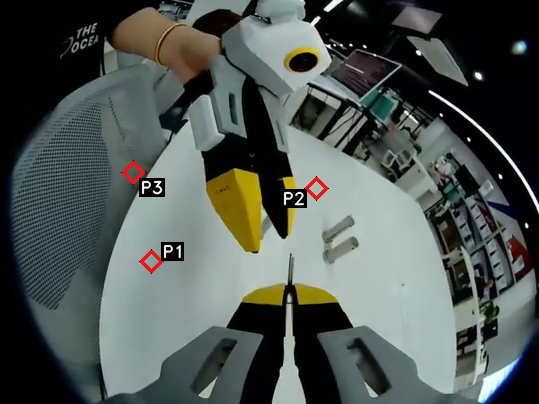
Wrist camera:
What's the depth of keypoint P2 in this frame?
39.6 cm
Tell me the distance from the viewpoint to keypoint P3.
21.6 cm
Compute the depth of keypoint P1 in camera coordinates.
16.4 cm
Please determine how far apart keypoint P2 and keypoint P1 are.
34.8 cm
